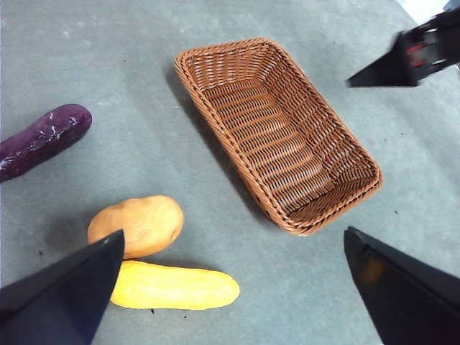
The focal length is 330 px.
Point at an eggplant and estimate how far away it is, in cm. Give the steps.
Location: (42, 140)
Edge pixels: (31, 124), (51, 157)
Span in the image = sqrt((51 - 31)**2 + (157 - 124)**2) = 39 px
True span ~ 4.0 cm
Distance = focal length * true span / span in the image = 330 * 4.0 / 39 = 33.8 cm
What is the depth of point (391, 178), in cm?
54.9
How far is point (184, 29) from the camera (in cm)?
56.9
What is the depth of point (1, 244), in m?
0.319
